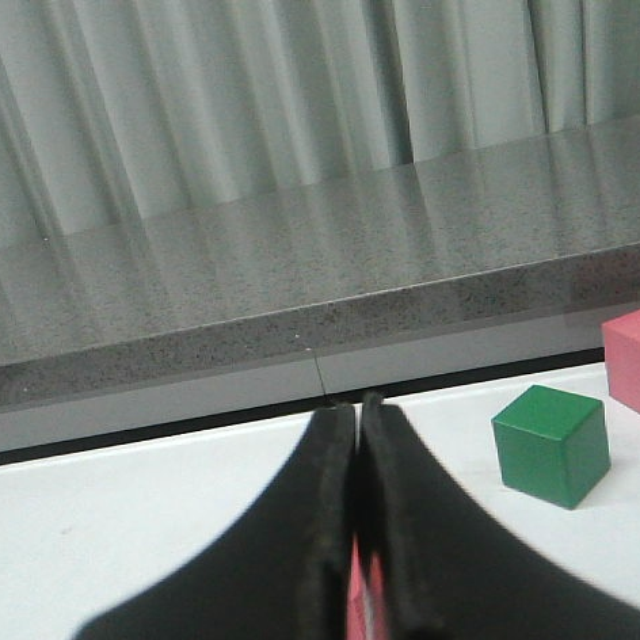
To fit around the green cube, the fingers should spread 2.9 inches.
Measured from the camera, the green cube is 15.1 inches away.
